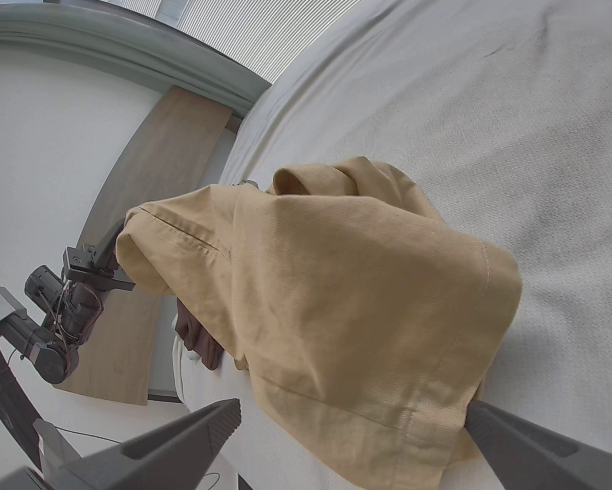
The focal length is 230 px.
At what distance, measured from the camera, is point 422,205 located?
0.16m

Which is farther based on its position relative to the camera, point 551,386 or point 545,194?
point 545,194

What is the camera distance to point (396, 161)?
206mm

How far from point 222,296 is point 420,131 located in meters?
0.25

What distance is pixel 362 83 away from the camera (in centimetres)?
32.3

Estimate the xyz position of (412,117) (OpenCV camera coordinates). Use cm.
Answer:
(10.0, -13.0, 20.7)

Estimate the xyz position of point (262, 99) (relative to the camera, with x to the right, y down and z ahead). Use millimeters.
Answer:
(-235, -723, 1118)

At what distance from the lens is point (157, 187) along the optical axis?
3.229 feet

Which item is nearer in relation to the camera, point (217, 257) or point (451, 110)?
point (451, 110)

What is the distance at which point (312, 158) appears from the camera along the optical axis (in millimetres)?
355

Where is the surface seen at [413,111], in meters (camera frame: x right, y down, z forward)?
(0.102, -0.138, 0.209)

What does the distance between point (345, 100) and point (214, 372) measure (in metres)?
0.53

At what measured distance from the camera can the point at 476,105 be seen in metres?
0.15

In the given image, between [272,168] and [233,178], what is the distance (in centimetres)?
38.9

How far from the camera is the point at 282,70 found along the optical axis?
1140mm

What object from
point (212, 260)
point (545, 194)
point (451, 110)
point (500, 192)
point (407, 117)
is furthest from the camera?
point (212, 260)

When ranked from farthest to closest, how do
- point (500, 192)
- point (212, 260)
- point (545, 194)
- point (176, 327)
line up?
point (176, 327) → point (212, 260) → point (500, 192) → point (545, 194)

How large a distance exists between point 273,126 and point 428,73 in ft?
1.53

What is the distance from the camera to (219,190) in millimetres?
260

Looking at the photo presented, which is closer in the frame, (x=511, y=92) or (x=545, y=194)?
(x=545, y=194)

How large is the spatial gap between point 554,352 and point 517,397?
2.9cm

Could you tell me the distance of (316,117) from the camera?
409mm

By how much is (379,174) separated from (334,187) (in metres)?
0.03
